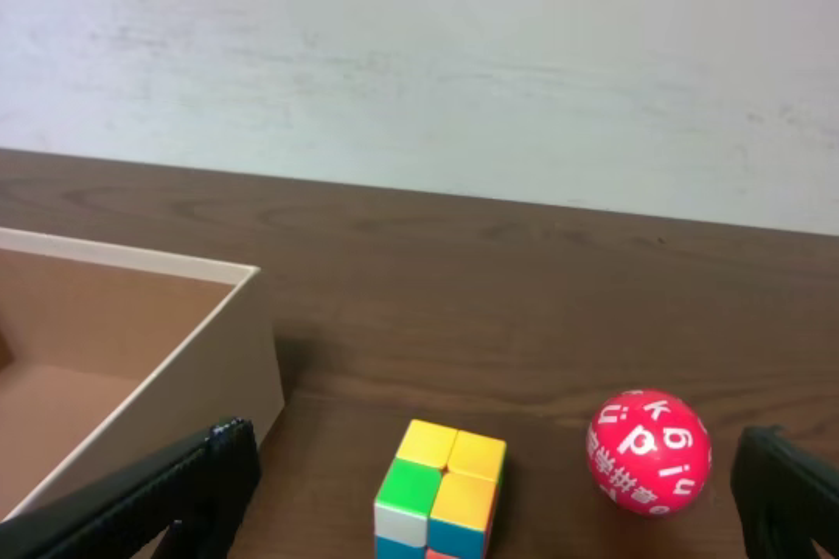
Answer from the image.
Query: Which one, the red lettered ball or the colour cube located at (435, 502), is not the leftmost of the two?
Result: the red lettered ball
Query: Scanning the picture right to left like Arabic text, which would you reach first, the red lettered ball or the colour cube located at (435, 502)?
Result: the red lettered ball
